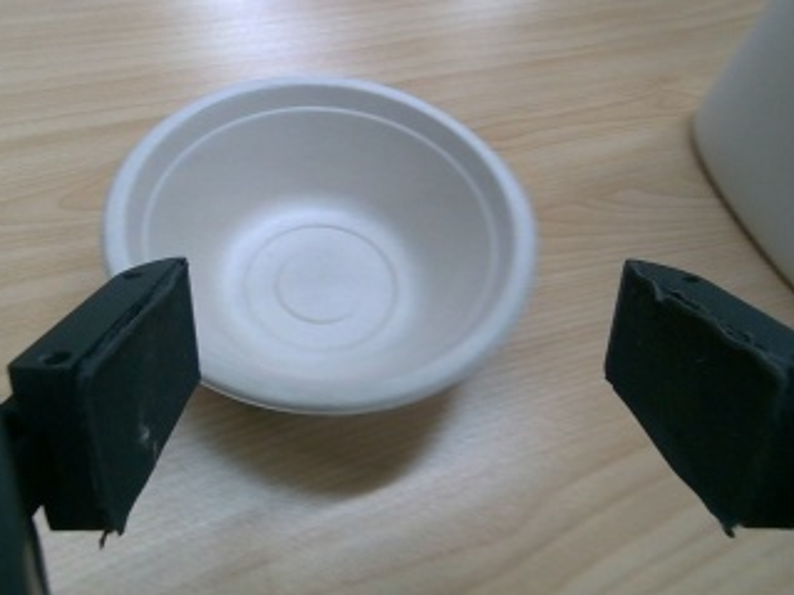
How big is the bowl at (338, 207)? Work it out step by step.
Actual span ≈ 12.9 cm
Edges: (105, 245), (534, 245)
Span in the image = 534 − 105 = 429 px
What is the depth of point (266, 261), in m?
0.21
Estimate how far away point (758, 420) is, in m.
0.07
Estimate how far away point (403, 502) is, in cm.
16.7
